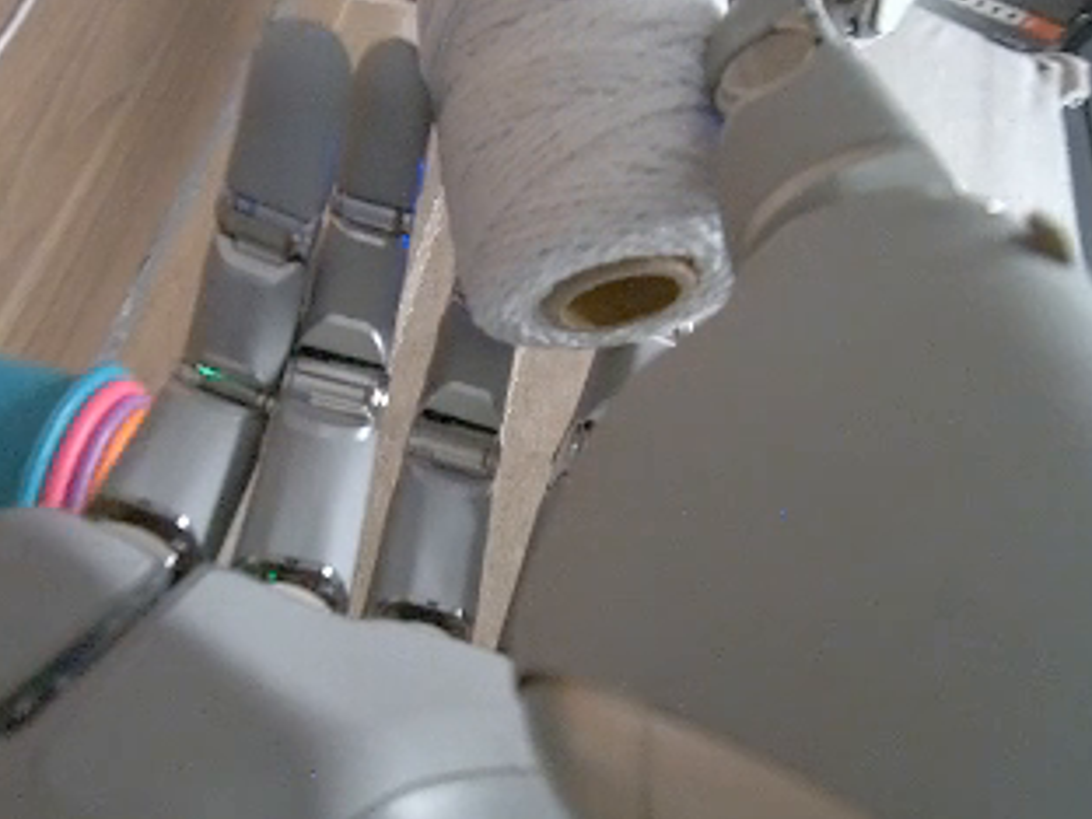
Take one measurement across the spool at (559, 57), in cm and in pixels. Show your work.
Real size ≈ 4.3 cm
Endpoints: (423, 73), (705, 40)
Size in pixels = √((705 − 423)² + (73 − 40)²) = 284 px
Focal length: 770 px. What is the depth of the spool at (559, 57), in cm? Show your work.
Depth = focal length × real size / size in pixels = 770 × 4.3 / 284 = 11.7 cm
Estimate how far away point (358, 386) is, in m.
0.113
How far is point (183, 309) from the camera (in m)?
0.417
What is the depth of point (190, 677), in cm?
6.3
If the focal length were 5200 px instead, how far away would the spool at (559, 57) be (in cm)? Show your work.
Depth = focal length × real size / size in pixels = 5200 × 4.3 / 284 = 78.7 cm
